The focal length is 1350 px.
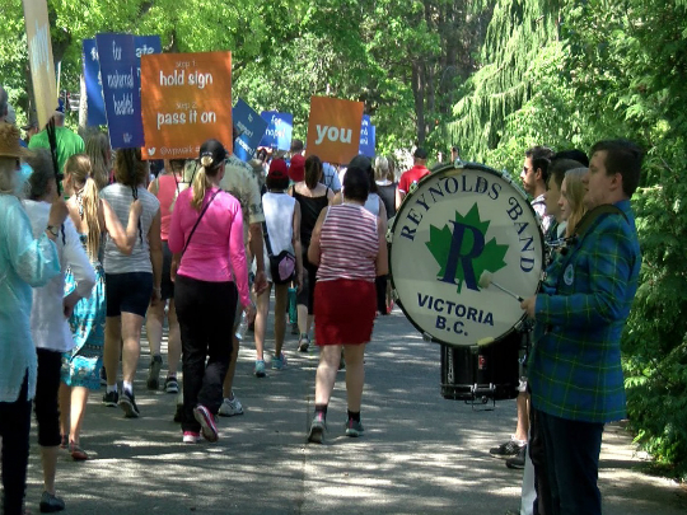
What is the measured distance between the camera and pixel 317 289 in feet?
30.7

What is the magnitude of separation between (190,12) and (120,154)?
867 inches

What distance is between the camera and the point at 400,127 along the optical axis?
54928 millimetres

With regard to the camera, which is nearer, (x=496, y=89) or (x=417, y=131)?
(x=496, y=89)

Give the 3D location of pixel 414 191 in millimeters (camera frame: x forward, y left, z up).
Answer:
(6710, -351, 329)

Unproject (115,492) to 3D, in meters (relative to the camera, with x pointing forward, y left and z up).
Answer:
(7.51, 1.27, -1.31)

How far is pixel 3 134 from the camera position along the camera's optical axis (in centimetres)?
571

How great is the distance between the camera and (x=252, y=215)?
422 inches

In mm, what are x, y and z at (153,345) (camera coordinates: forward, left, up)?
(11073, 1562, -721)

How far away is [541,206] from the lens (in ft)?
27.1

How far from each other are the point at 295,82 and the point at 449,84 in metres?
6.20

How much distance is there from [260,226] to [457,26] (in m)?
41.7

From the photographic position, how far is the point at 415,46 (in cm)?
4827

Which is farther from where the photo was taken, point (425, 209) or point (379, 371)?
point (379, 371)

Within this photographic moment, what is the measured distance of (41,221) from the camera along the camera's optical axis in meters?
6.57

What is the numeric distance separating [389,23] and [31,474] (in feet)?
133

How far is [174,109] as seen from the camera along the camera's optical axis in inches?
434

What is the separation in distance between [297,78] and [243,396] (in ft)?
135

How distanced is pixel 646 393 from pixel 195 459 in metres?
2.85

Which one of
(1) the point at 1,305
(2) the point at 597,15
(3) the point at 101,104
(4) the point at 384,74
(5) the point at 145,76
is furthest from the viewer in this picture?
(4) the point at 384,74

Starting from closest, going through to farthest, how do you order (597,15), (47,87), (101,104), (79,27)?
(47,87)
(597,15)
(101,104)
(79,27)

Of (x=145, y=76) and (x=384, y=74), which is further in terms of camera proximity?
(x=384, y=74)

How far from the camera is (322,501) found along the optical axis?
7503 millimetres
